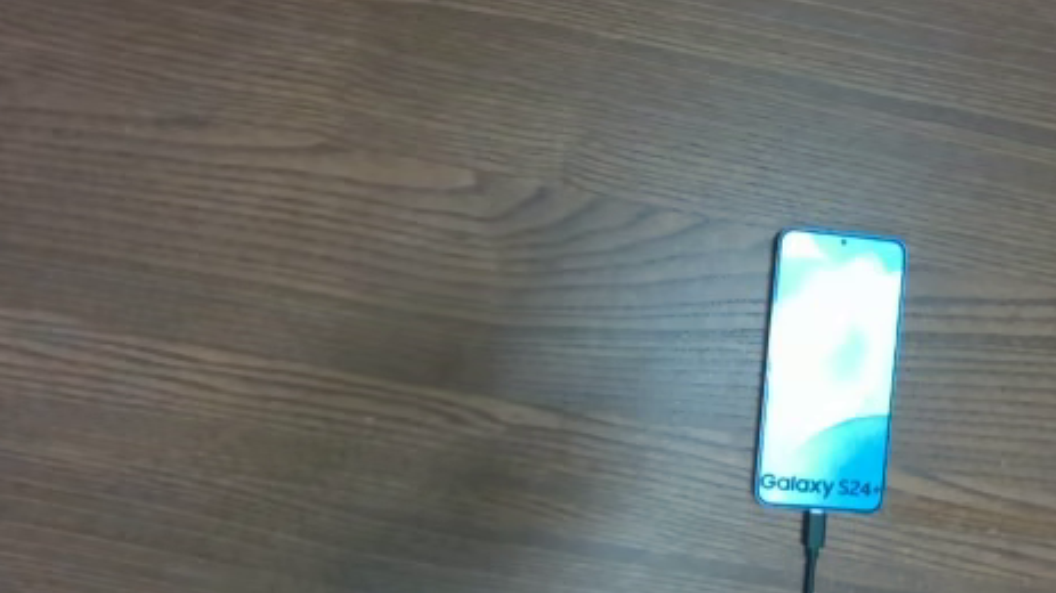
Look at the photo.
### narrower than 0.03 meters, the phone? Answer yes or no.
no

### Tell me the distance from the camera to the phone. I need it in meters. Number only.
0.421

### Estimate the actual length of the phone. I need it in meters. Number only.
0.156

